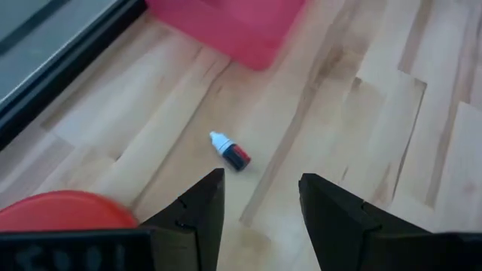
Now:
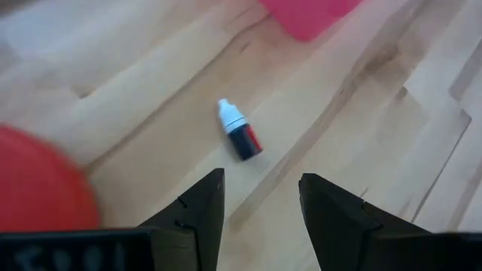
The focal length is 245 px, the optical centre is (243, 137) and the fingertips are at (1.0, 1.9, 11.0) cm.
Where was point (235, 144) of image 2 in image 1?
[229, 160]
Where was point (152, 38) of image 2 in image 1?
[152, 103]
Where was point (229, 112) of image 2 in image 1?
[218, 139]
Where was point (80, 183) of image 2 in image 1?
[127, 218]
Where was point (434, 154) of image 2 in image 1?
[400, 123]
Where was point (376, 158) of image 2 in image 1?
[348, 142]
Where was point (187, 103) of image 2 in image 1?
[188, 142]
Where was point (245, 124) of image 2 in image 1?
[233, 144]
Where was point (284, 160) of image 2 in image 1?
[271, 163]
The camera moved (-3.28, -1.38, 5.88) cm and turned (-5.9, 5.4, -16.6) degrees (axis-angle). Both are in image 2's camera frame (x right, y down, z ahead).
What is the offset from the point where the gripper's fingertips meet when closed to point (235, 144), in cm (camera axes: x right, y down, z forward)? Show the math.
Same point in image 1: (229, 160)
Lens distortion: small
Corrected for the turn = (229, 160) rotated by (5.9, -5.4, 16.6) degrees = (204, 127)
Disparity in x = 204 - 235 = -31 px
Pixels from centre = 204 - 243 = -39 px
Depth = (focal length * move right - pixels from centre * move ahead) / disparity = (245 * (-3.28) - (-39) * 5.88) / (-31) = (-803.6 - (-229.32)) / (-31) = -574.28 / (-31) = 18.5 cm
Right of the camera = (x - centre x) * depth / focal length = (235 - 243) * 18.5 / 245 = -0.6 cm
Down from the camera = (y - centre y) * depth / focal length = (144 - 137) * 18.5 / 245 = 0.5 cm
From the fingertips = (right, down, depth) - fingertips = (-0.6, 0.5, 18.5) - (1.0, 1.9, 11.0) = (-1.6, -1.4, 7.5) cm
Between the fingers? no
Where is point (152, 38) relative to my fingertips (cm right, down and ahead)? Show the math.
Same point in image 1: (152, 103)
Lens distortion: small, but the parallax is too slight for a reliable depth
Estimated depth ~ 18.9 cm
Right of the camera ~ -7.1 cm
Down from the camera ~ -7.8 cm
From the fingertips = (right, down, depth) - fingertips = (-7.1, -7.8, 18.9) - (1.0, 1.9, 11.0) = (-8.1, -9.7, 7.9) cm
Between the fingers? no
